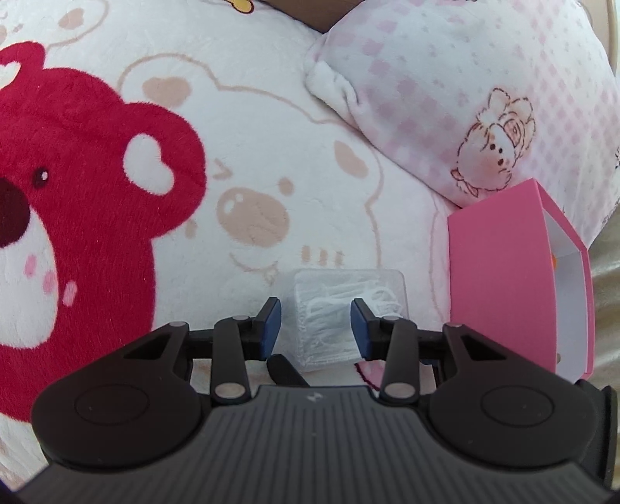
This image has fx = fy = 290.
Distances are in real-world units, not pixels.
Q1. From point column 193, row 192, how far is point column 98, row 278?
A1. 0.075 metres.

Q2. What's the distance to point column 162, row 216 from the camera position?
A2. 0.145 metres.

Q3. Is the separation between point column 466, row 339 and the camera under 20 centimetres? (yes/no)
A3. Yes.

